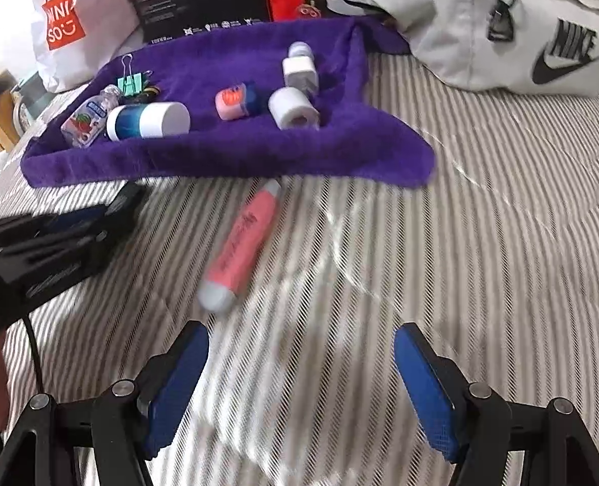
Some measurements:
Along the viewing direction, how far away is the pink highlighter @ (240, 247)?
168 mm

Along the viewing direction, how far away is the striped bed @ (524, 254)?
153 mm

Along the viewing direction, how far away is the point at (477, 187)?
183 mm

Along the viewing direction, how far away is the point at (441, 54)?
223 mm

Along the viewing direction, how far away is the point at (499, 389)?
119 mm

Along the viewing direction, how far away is the point at (71, 65)?
344 mm

Is it the case that the point at (76, 191) lies farther from the camera than the point at (284, 195)? Answer yes or no.
yes

For this image, determine the depth of the point at (474, 108).
226 mm

